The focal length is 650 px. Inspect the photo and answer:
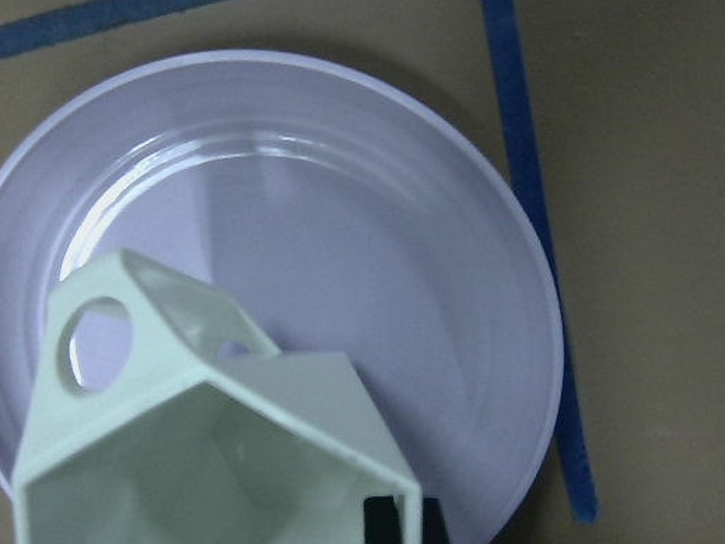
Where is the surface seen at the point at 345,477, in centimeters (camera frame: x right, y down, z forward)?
(-0.5, 6.3, 19.7)

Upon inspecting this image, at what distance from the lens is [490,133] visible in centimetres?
21.2

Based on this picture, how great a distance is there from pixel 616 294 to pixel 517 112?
7.1 centimetres

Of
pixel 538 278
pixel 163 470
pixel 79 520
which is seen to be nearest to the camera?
pixel 79 520

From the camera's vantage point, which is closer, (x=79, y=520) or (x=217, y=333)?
(x=79, y=520)

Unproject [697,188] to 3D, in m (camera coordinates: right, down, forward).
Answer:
(0.110, -0.028, 0.214)

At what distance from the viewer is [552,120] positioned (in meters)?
0.21

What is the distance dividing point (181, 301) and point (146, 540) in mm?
70

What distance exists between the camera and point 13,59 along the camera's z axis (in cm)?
21.2

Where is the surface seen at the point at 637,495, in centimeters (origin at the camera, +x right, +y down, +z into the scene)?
(10.3, 8.4, 24.1)

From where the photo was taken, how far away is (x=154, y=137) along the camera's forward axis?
8.26 inches

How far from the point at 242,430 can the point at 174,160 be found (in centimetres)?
9.1

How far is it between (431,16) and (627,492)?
0.18 m

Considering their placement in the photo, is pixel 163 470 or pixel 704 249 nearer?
pixel 163 470

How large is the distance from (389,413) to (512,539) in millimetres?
74

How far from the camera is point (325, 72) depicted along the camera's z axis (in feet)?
0.64

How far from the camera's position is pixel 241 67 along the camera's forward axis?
0.20 metres

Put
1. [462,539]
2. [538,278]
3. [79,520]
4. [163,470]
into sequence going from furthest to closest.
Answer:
[462,539] > [538,278] > [163,470] > [79,520]

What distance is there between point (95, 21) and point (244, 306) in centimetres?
10.3

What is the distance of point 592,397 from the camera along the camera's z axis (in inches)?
9.15

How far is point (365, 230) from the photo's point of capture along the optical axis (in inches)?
8.52

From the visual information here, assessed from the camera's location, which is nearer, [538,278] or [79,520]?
[79,520]

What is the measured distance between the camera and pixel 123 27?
20.9 centimetres
